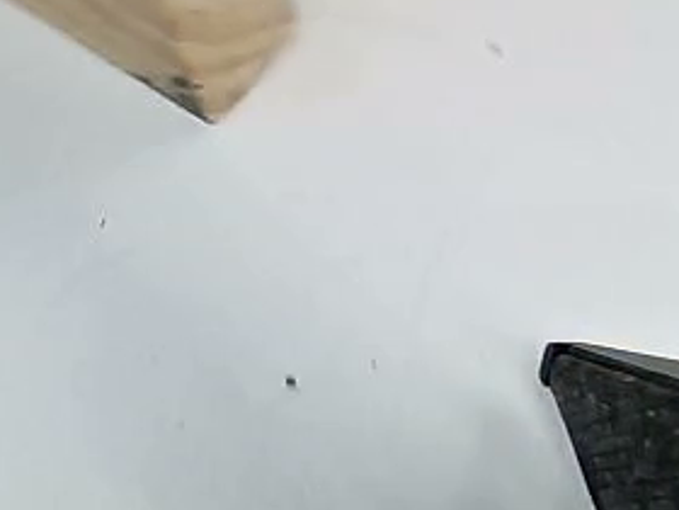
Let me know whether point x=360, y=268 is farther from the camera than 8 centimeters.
Yes.
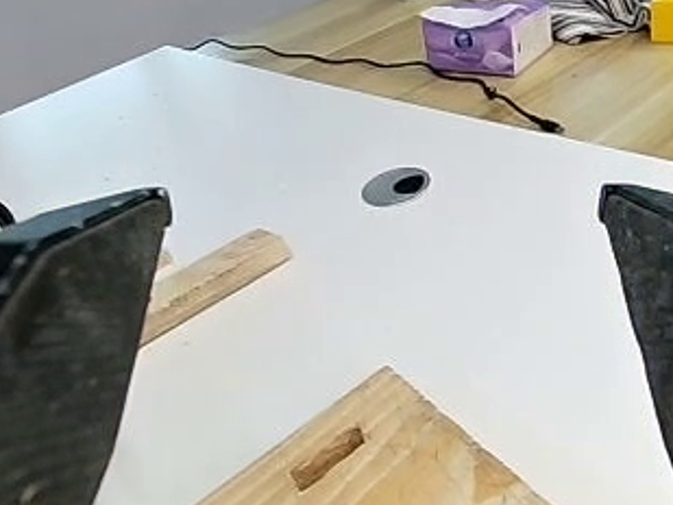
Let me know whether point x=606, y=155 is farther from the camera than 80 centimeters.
No.
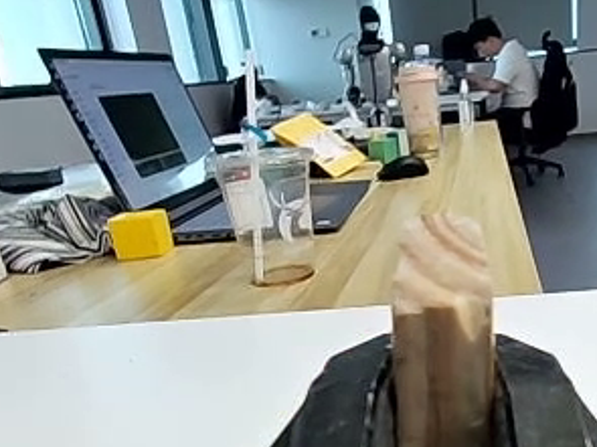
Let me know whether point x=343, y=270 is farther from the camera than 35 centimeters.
Yes.
